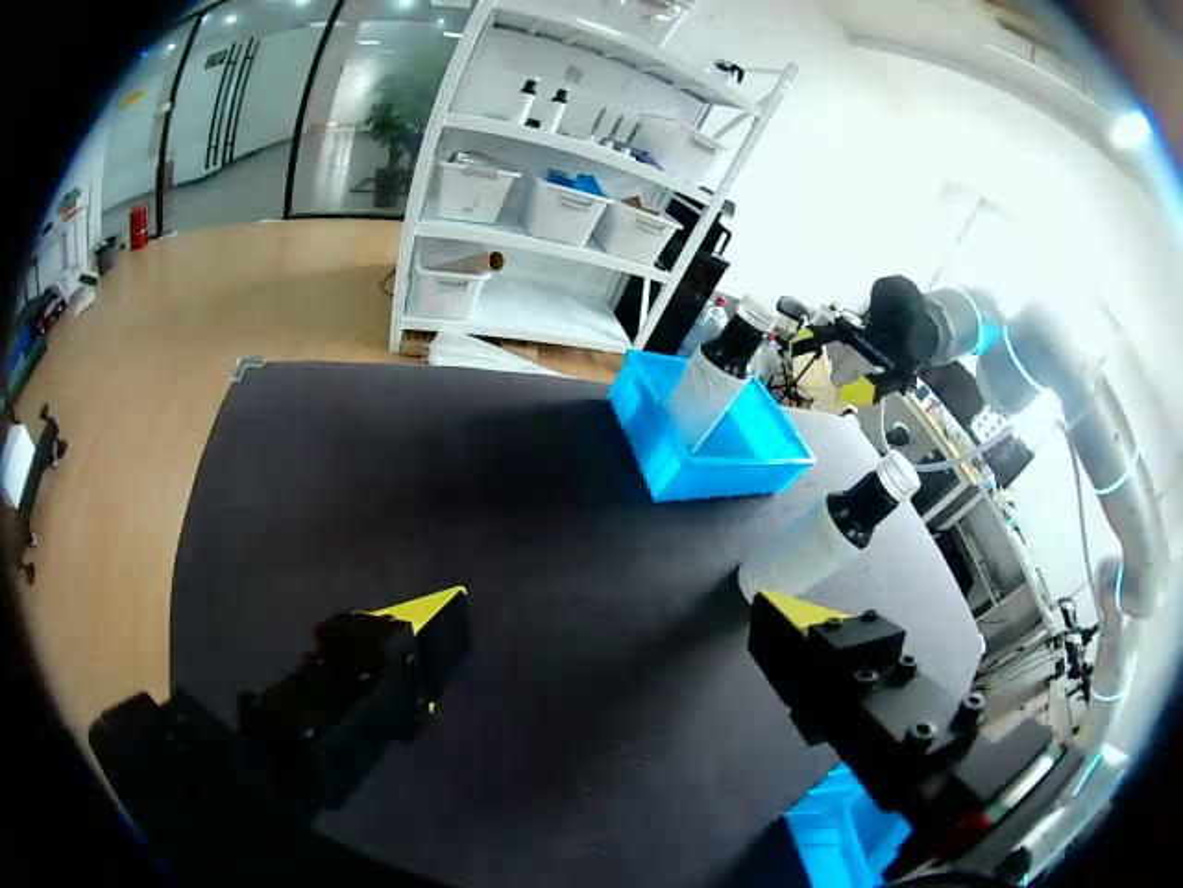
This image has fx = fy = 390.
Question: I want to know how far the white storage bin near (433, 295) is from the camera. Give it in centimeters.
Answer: approximately 130.9 centimeters

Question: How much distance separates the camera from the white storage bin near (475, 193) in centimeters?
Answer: approximately 108.1 centimeters

